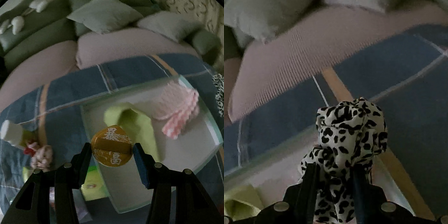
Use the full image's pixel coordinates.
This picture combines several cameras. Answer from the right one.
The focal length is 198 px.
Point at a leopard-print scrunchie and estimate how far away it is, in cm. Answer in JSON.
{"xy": [348, 141], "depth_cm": 11.5}
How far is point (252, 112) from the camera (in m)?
0.427
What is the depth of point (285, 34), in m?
0.635
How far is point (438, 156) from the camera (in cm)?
21.7
